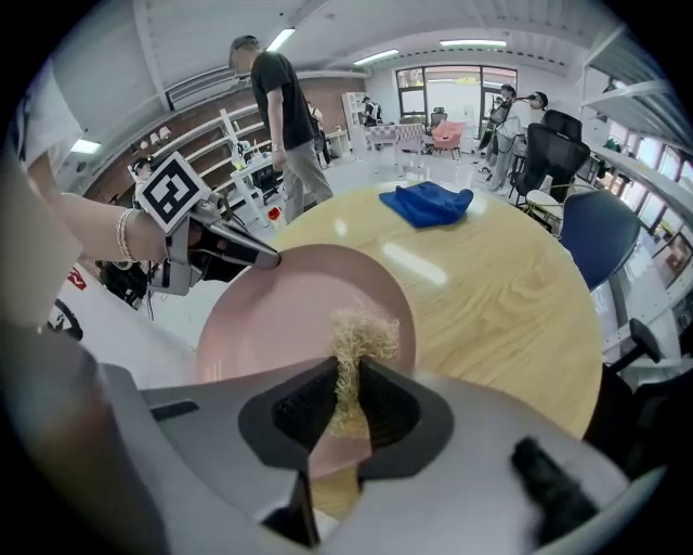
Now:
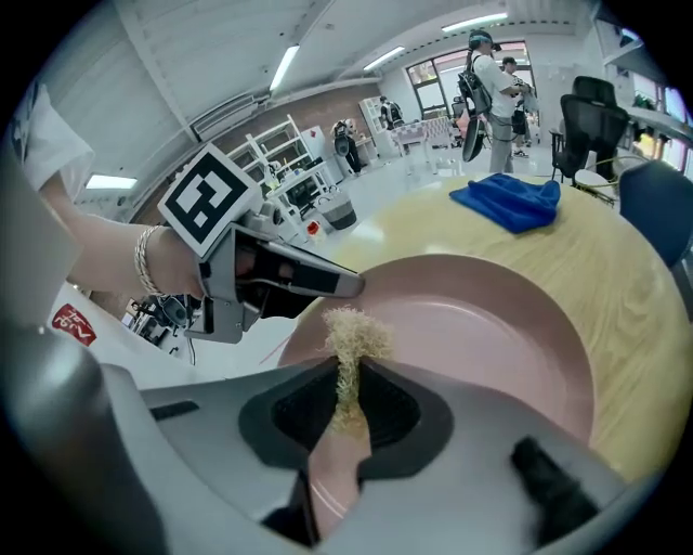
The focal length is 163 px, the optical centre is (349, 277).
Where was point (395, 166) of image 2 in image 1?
[365, 163]
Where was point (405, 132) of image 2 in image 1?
[378, 133]
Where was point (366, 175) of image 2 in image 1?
[335, 167]
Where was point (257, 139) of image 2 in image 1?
[230, 115]
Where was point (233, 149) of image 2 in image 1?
[205, 122]
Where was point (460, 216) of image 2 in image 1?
[379, 213]
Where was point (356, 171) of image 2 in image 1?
[327, 162]
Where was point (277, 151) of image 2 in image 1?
[249, 130]
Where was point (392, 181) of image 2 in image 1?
[359, 177]
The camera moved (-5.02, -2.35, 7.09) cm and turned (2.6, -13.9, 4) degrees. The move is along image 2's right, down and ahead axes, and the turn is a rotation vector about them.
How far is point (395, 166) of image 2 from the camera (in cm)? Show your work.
In image 1: (365, 163)
Lens distortion: too large to triangulate
Depth by eye ≈ 313.8 cm
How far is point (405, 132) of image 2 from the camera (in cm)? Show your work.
In image 1: (378, 133)
Lens distortion: too large to triangulate
Depth by eye ≈ 195.0 cm
